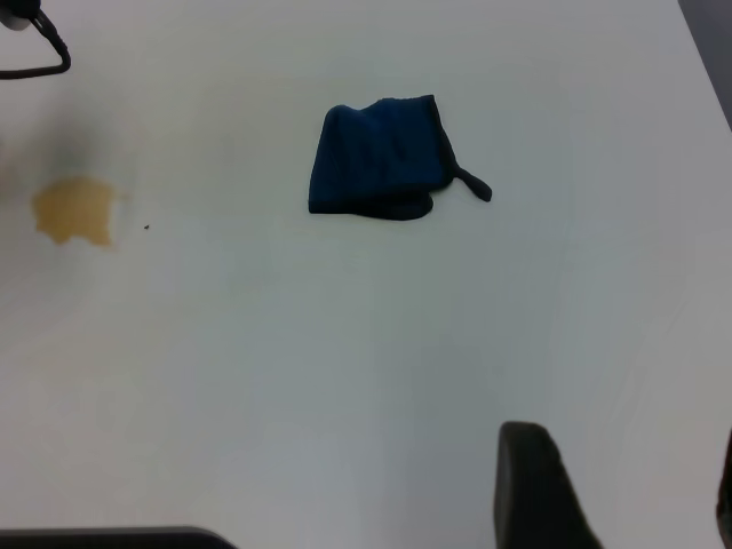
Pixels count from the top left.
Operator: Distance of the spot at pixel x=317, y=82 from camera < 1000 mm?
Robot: yes
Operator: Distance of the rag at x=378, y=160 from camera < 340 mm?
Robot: no
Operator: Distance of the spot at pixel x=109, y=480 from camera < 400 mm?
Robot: no
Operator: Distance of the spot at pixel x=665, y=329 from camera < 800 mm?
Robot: yes
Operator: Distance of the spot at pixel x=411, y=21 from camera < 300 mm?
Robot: no
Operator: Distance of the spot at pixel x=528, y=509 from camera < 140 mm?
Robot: yes
